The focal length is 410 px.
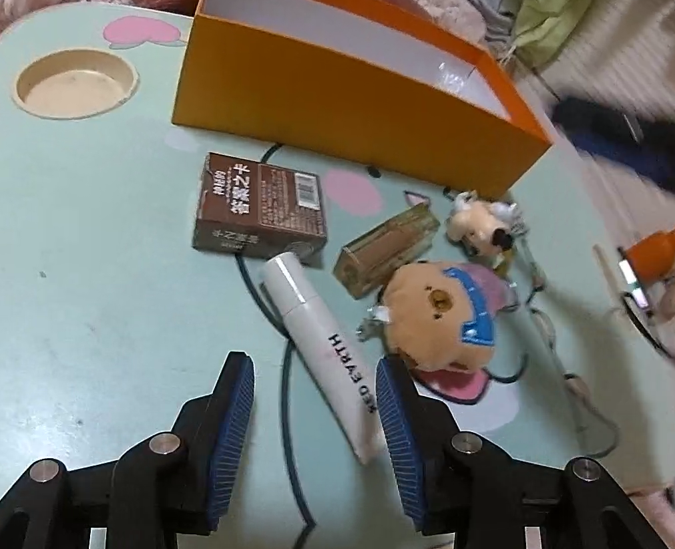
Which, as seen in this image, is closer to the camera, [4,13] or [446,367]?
[446,367]

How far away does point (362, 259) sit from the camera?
178 millimetres

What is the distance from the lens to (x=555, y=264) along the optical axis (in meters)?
0.291

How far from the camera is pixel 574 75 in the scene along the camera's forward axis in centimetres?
78.9

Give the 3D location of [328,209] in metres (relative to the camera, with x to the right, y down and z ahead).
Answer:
(-0.005, -0.033, 0.208)

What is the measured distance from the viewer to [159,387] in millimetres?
127

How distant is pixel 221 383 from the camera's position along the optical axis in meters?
0.100

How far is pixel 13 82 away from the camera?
158 mm

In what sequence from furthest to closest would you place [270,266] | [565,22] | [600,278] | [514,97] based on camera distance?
[565,22] > [600,278] > [514,97] > [270,266]

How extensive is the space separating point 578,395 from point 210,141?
266mm

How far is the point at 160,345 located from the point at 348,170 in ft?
0.487

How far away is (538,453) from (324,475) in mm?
123

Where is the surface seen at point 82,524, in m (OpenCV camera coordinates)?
(-0.051, 0.052, 0.060)

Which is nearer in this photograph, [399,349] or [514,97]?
[399,349]

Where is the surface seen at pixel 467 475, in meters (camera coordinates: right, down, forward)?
(0.026, 0.040, 0.071)

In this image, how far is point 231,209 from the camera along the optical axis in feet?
0.511

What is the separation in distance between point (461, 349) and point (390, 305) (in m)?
0.035

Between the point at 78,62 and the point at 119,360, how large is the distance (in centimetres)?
19.7

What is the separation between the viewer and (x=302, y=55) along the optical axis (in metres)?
0.172

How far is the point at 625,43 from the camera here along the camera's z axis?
2.133 feet

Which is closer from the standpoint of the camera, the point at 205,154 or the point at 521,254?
the point at 205,154

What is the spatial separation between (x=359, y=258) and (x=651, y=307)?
2.424 feet

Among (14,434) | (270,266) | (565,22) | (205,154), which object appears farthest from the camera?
(565,22)
